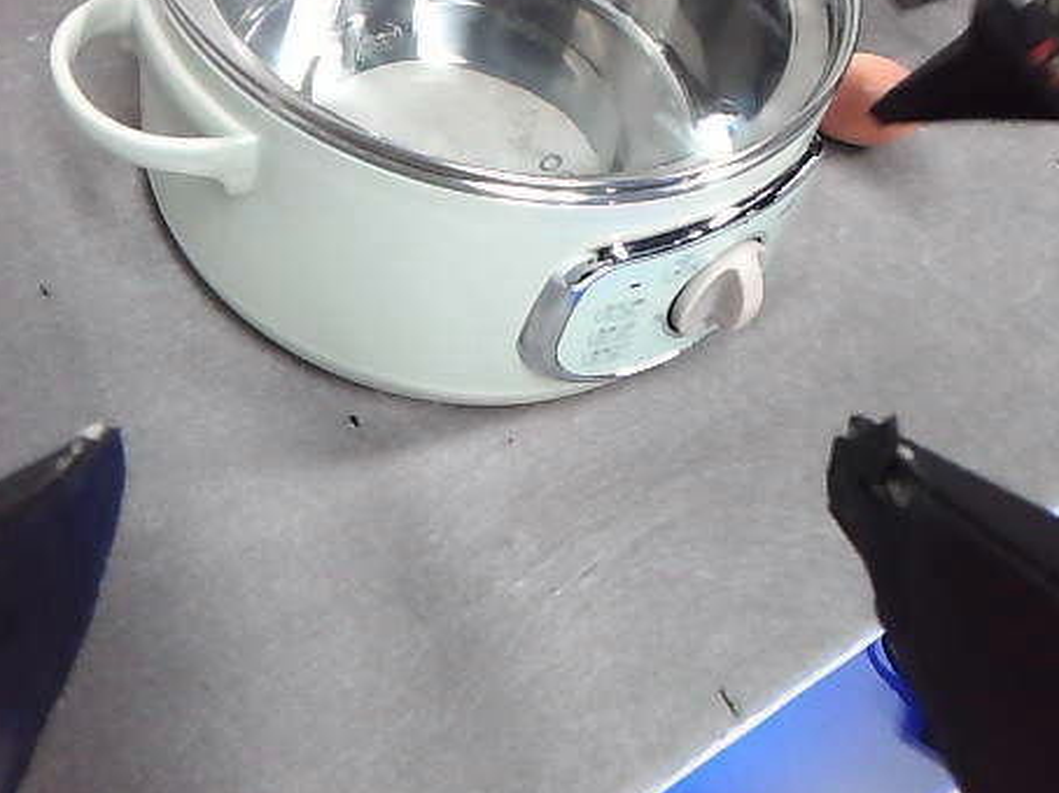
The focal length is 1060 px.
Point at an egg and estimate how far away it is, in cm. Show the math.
Position in the image: (864, 103)
Edge pixels: (860, 147), (890, 59)
Apparent size = √((890 − 860)² + (147 − 59)²) = 93 px
Real size ≈ 4.4 cm
Depth = focal length × real size / apparent size = 1060 × 4.4 / 93 = 50.2 cm
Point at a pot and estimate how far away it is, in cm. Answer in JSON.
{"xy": [467, 80], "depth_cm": 47.9}
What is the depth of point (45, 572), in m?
0.11
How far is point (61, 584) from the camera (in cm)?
11.3
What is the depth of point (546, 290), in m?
0.32
